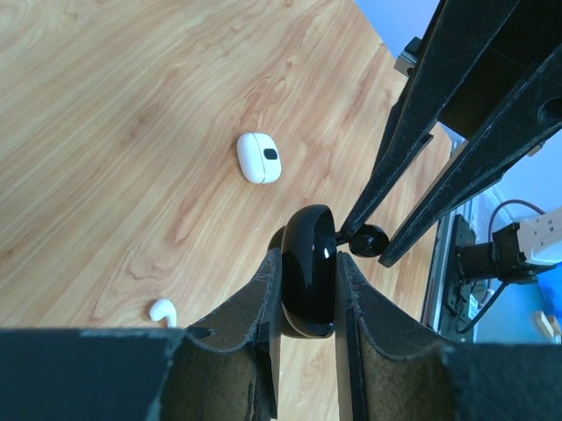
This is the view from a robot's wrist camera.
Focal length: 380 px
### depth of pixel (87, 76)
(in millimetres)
~321 millimetres

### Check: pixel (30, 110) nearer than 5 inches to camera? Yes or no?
No

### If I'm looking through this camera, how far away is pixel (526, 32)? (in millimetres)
~122 millimetres

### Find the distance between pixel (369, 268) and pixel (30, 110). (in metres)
~0.389 metres

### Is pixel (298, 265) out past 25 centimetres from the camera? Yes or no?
No

